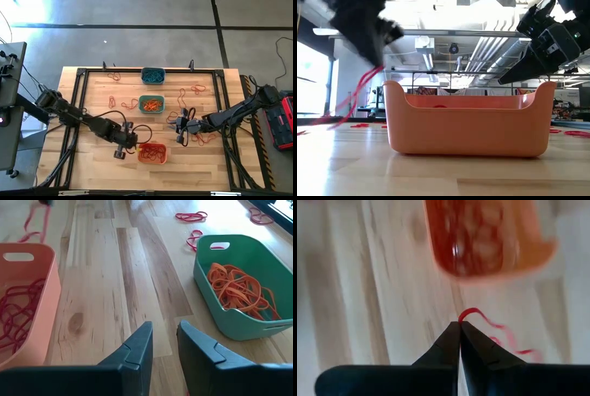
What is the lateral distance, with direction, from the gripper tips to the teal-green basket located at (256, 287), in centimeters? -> right: 13.5 cm
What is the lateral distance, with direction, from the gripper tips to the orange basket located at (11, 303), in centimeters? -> left: 18.5 cm
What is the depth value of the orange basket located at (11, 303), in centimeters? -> 21.8 cm
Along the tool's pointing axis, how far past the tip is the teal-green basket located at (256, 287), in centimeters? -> 13.7 cm
